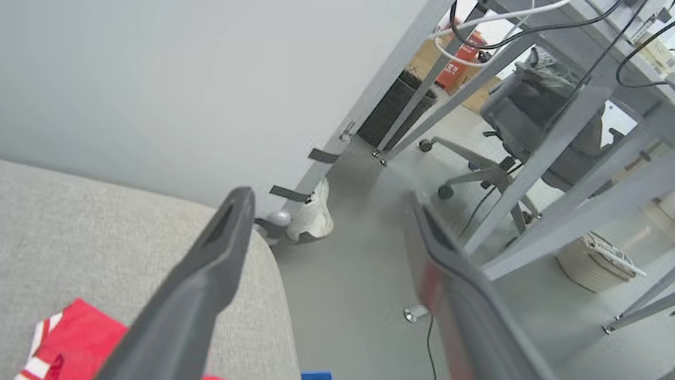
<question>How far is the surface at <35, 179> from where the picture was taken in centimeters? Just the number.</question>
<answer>29.9</answer>
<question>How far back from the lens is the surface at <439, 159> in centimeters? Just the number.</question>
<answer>230.6</answer>
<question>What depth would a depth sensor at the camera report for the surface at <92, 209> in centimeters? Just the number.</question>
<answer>31.3</answer>
